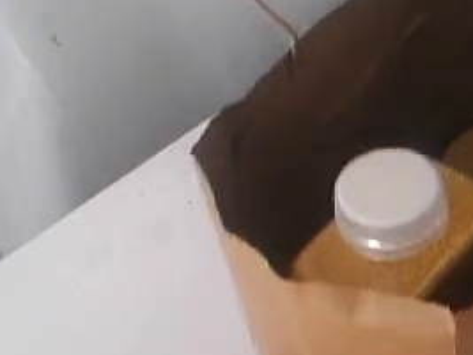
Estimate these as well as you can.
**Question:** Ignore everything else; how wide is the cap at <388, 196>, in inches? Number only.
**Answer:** 1.6

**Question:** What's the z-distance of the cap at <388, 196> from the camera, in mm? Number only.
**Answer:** 309

